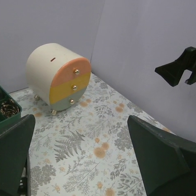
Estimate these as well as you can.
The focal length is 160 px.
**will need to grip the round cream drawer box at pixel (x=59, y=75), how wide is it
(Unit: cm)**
roughly 27.4 cm

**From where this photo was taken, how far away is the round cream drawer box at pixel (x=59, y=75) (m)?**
The round cream drawer box at pixel (x=59, y=75) sits about 0.556 m away.

